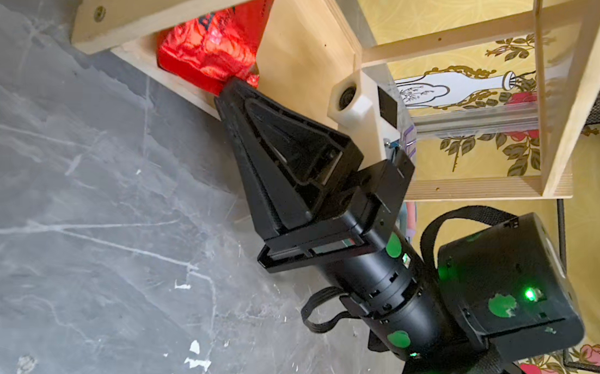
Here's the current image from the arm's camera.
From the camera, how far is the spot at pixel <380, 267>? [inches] 8.2
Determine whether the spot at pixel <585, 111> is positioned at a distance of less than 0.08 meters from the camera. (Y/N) N
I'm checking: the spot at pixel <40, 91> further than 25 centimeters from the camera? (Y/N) N
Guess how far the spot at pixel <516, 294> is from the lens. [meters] 0.193
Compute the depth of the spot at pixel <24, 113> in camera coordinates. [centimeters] 15.7
